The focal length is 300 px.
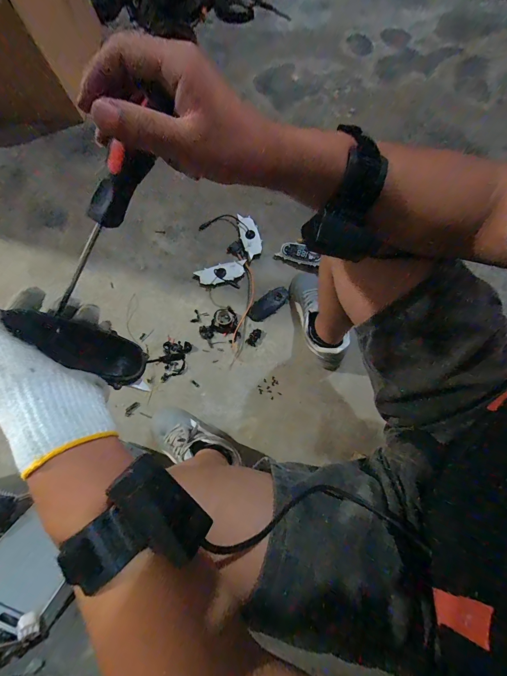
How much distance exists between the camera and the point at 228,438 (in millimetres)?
768

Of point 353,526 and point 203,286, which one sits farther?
point 203,286

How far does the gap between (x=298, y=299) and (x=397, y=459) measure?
1.609 ft

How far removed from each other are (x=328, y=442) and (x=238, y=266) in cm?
53.8

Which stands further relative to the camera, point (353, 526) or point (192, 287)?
point (192, 287)

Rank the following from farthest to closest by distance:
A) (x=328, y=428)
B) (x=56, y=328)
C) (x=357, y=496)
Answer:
(x=328, y=428) → (x=357, y=496) → (x=56, y=328)

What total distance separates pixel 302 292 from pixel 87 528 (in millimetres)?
696

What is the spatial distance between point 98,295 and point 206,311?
32.5 centimetres

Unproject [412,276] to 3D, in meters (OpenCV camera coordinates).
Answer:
(0.176, -0.068, 0.333)

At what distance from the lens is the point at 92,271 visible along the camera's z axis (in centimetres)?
89.5

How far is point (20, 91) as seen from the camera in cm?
89.7

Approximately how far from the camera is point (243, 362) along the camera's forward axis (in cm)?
81.5

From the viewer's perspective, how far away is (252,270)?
872mm

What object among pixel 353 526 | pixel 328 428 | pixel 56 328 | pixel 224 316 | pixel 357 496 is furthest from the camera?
pixel 224 316

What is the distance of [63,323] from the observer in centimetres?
28.0

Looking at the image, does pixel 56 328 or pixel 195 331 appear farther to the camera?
pixel 195 331

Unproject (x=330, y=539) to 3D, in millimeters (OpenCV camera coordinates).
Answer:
(76, 199, 296)

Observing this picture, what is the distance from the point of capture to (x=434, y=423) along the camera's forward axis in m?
0.38

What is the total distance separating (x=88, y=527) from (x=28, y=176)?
117.3cm

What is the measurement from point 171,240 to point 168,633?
909 millimetres

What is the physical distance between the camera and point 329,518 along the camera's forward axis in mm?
313

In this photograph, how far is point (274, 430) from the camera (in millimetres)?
772

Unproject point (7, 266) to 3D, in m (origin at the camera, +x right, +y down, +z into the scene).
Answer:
(-0.735, -0.214, 0.895)
